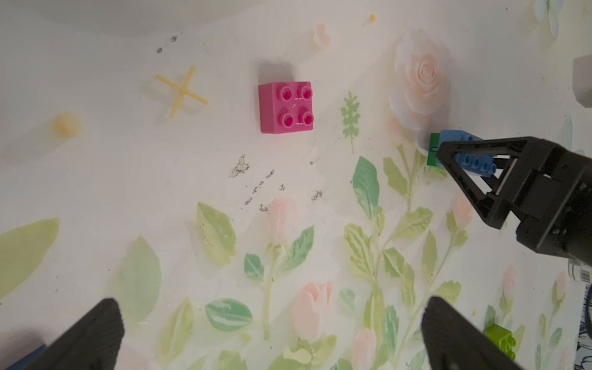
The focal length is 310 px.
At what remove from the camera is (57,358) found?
71mm

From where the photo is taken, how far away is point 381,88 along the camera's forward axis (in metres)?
0.28

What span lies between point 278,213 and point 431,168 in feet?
0.61

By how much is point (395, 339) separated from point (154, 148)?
28.0 cm

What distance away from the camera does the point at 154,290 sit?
0.19 meters

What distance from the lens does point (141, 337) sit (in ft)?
0.62

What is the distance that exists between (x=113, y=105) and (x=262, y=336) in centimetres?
17.7

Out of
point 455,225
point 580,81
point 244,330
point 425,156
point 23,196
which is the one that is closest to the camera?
point 23,196

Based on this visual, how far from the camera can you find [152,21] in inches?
6.42

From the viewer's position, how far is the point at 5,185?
0.14 metres

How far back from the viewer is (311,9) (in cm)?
22.3

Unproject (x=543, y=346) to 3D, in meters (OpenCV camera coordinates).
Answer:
(0.380, 0.227, 0.546)

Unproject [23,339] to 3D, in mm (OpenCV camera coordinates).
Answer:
(-135, 71, 156)

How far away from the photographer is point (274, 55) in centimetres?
21.1

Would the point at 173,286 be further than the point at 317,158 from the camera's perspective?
No

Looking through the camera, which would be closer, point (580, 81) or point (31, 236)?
point (31, 236)

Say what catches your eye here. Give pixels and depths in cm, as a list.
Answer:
- pink cube-like studded brick (285, 108): 20.0 cm

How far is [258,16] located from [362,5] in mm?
102
